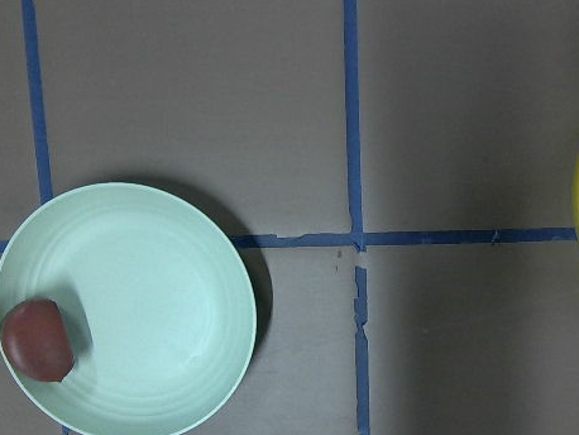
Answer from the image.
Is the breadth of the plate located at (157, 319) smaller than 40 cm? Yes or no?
yes
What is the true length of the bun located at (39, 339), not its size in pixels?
about 6.3 cm
